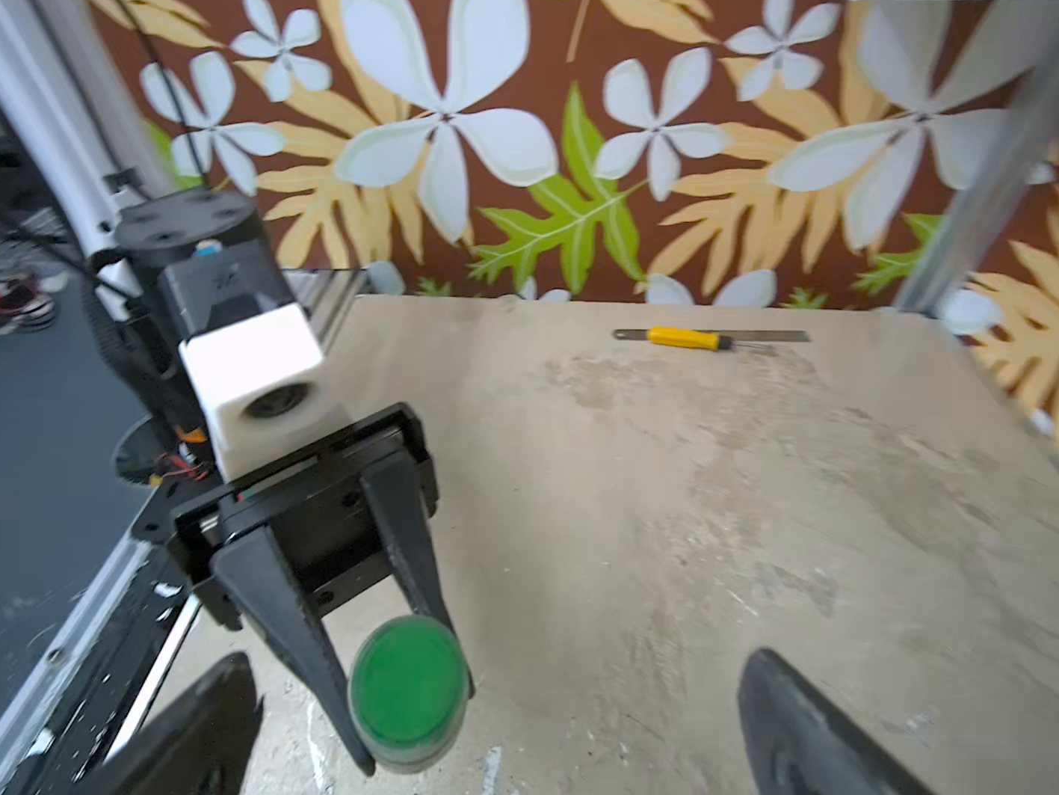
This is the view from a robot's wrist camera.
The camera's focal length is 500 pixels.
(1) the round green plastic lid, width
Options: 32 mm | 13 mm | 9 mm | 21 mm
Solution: 32 mm
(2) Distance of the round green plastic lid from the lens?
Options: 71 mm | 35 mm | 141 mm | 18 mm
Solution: 141 mm
